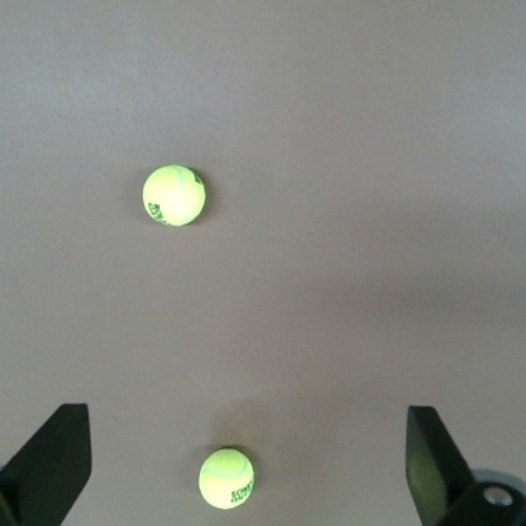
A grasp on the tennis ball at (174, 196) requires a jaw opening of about 0.066 metres.
